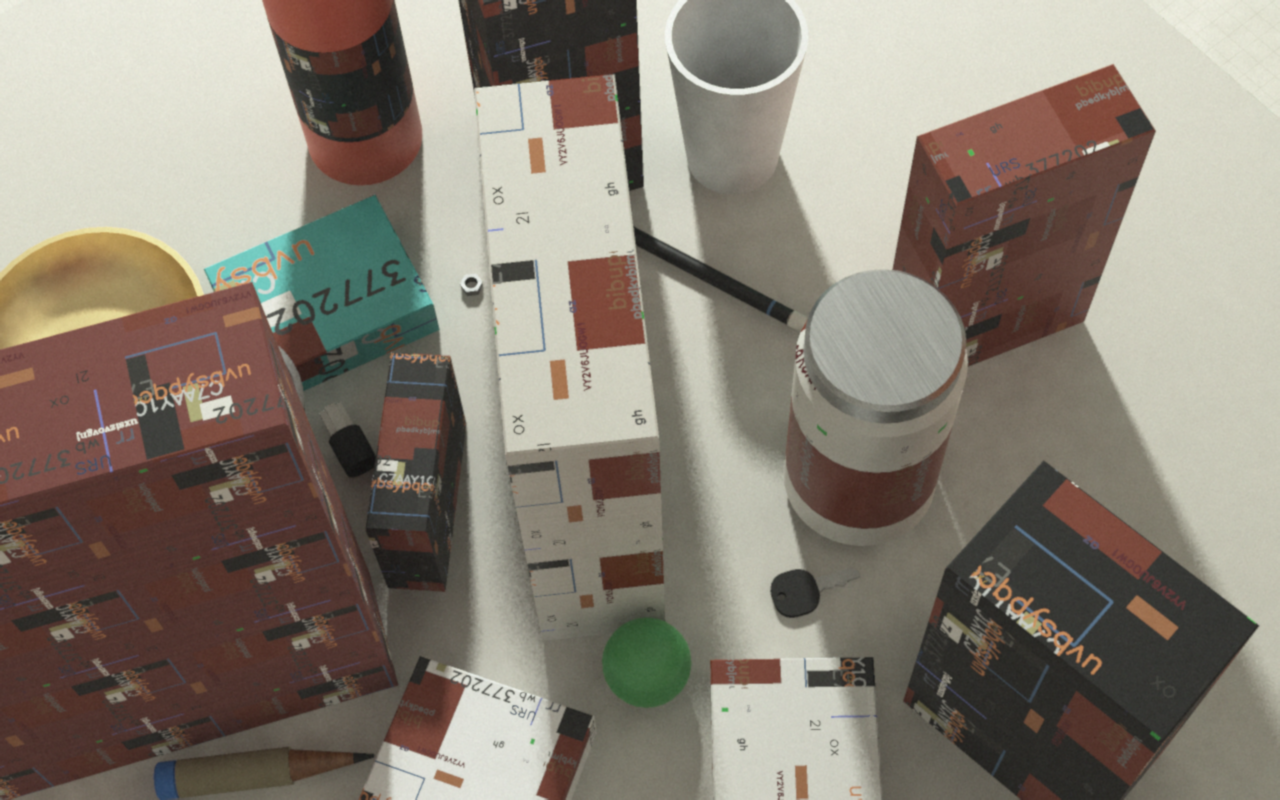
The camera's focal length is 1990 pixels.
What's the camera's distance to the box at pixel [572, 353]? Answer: 74.3cm
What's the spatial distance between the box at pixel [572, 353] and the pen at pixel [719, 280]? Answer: 25.3cm
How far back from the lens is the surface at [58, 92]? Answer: 105.2cm
